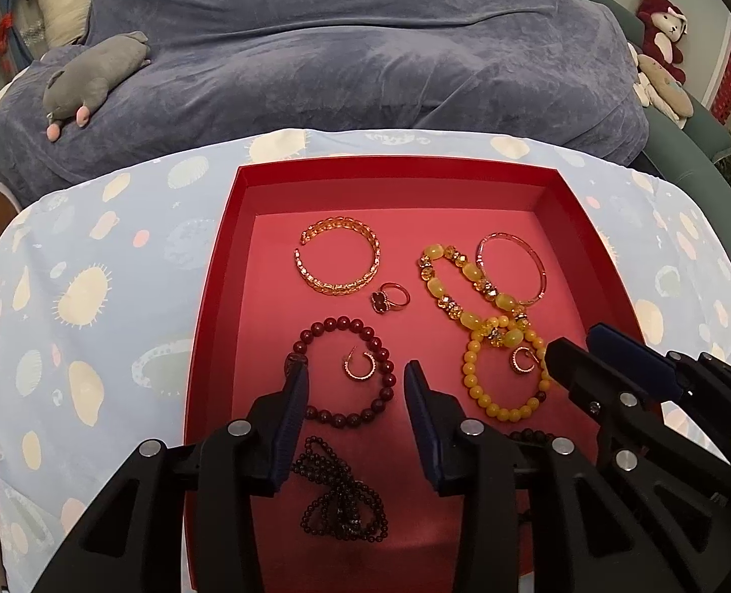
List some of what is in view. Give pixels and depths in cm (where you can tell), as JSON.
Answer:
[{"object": "red tray", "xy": [213, 313], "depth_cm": 14.3}, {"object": "dark-red bracelet", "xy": [384, 395]}]

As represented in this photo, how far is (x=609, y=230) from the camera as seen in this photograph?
24.0cm

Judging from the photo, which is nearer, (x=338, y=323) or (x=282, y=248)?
(x=338, y=323)

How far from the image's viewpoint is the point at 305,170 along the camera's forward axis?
19.4 cm

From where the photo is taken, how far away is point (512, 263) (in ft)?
0.686

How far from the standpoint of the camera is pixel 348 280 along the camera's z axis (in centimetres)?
19.7

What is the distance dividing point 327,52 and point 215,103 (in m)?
0.280

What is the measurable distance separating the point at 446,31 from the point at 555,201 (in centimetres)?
93.1

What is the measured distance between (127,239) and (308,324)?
19.1cm

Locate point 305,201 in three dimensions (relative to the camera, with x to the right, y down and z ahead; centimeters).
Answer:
(-4.4, -6.9, 21.6)

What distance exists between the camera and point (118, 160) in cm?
55.0

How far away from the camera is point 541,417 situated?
0.506ft

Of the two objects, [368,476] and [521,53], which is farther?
[521,53]

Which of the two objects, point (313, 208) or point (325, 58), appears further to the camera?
point (325, 58)

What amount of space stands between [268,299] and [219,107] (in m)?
0.609

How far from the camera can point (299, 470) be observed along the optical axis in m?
0.137

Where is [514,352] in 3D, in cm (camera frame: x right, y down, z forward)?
(9.1, 3.4, 17.3)

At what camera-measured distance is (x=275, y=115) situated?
1.907 ft
